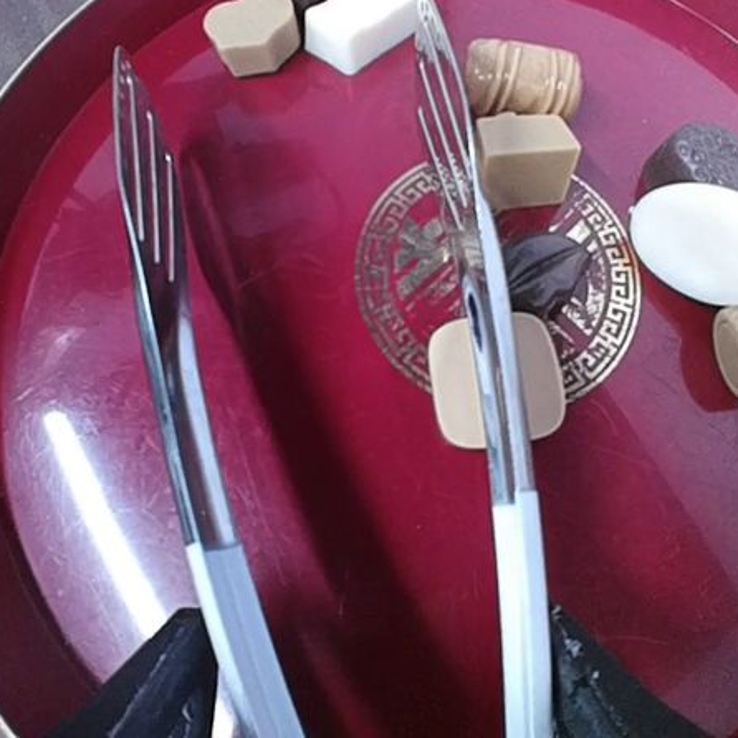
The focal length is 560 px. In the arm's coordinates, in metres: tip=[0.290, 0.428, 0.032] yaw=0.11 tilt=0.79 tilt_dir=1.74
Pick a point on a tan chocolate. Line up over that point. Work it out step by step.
Tan chocolate: pixel (528, 151)
Where the gripper would land: (373, 626)
Offset right in the picture ~ 0.038 m
Offset up in the picture ~ 0.097 m
Picture right, in the arm's axes = (cos(yaw), sin(yaw)) = (cos(0.11), sin(0.11)) = (0.994, 0.110)
Picture up, in the arm's axes = (-sin(yaw), cos(yaw)) = (-0.110, 0.994)
Move = offset right * picture right + offset up * picture up = 0.038 * (0.994, 0.110) + 0.097 * (-0.110, 0.994) = (0.027, 0.101) m
Goal = tip + move = (0.290, 0.428) + (0.027, 0.101) = (0.317, 0.529) m
Distance to move = sqrt(0.027**2 + 0.101**2) = 0.105 m
Lined up already (within 0.02 m)? 0.105 >= 0.02, so no
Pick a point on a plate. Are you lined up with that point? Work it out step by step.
Plate: pixel (694, 556)
Where the gripper would land: (373, 626)
Offset right in the picture ~ 0.073 m
Offset up in the picture ~ 0.007 m
Picture right, in the arm's axes = (cos(yaw), sin(yaw)) = (cos(0.11), sin(0.11)) = (0.994, 0.110)
Picture up, in the arm's axes = (-sin(yaw), cos(yaw)) = (-0.110, 0.994)
Move = offset right * picture right + offset up * picture up = 0.073 * (0.994, 0.110) + 0.007 * (-0.110, 0.994) = (0.072, 0.015) m
Goal = tip + move = (0.290, 0.428) + (0.072, 0.015) = (0.362, 0.443) m
Distance to move = sqrt(0.072**2 + 0.015**2) = 0.074 m
Lined up (within 0.02 m)? 0.074 >= 0.02, so no
